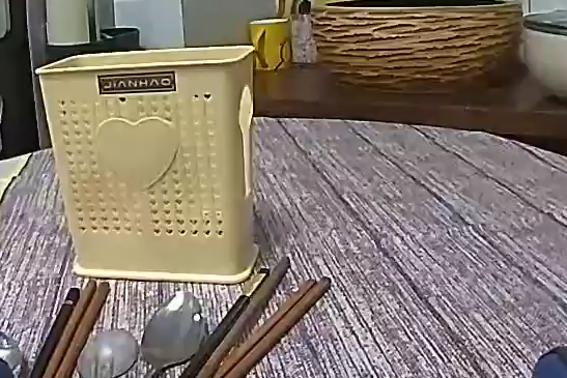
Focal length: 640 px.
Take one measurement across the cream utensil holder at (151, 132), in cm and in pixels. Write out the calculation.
Real span: about 13.6 cm
Edges: (57, 172), (251, 164)
Span in pixels = sqrt((251 - 57)^2 + (172 - 164)^2) = 194 px
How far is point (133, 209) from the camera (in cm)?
43.0
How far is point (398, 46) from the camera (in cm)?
96.4
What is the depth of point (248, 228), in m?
0.451
